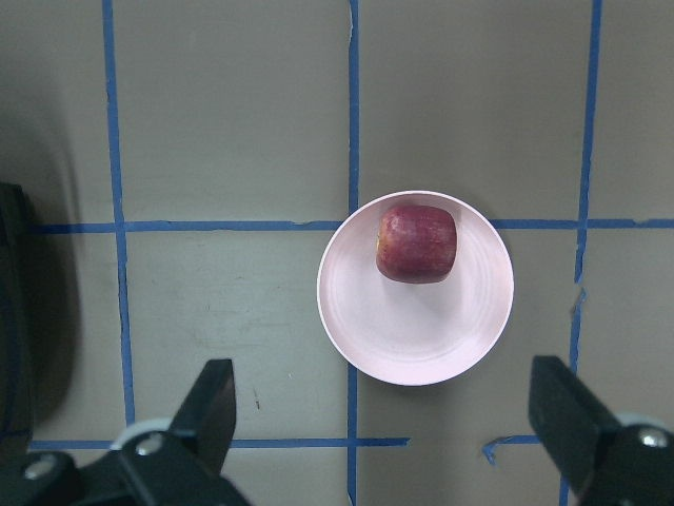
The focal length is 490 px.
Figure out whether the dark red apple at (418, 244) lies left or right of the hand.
right
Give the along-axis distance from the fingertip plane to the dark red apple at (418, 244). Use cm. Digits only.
27.7
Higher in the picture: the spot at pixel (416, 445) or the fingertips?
the fingertips
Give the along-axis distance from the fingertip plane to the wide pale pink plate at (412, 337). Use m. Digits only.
0.345
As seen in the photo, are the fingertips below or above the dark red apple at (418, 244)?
below
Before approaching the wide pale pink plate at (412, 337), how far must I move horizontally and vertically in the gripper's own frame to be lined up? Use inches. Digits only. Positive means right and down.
(2.0, 5.0)
